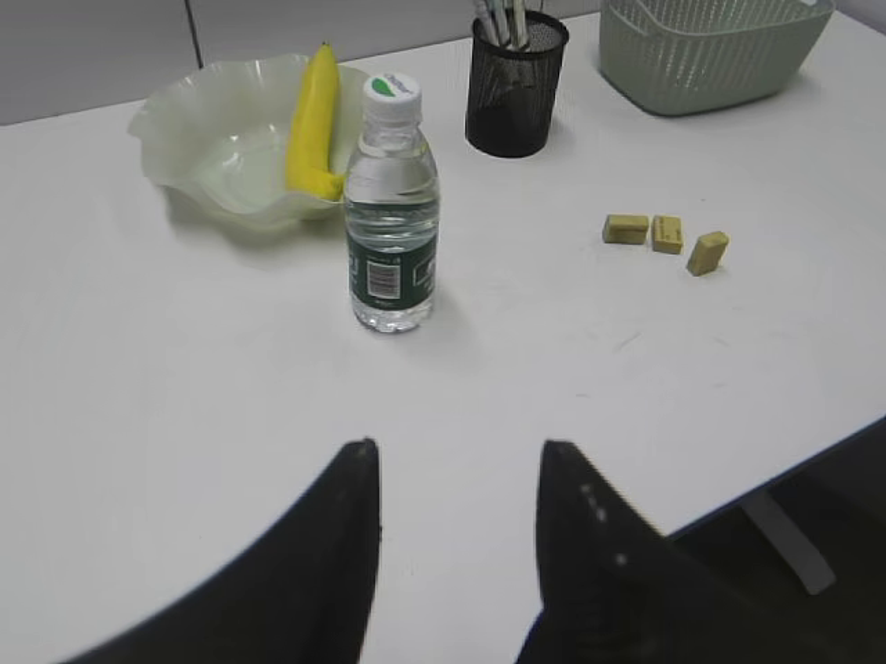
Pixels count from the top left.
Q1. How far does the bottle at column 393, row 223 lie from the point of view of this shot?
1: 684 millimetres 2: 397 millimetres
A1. 2

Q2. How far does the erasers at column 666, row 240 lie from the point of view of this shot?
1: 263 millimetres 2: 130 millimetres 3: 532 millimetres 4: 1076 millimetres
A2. 3

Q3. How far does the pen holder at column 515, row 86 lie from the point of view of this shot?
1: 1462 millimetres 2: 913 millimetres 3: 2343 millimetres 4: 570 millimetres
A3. 4

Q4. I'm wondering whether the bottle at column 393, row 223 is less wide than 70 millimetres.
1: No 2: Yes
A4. 2

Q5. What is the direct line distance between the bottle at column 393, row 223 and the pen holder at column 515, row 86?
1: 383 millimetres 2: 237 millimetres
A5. 2

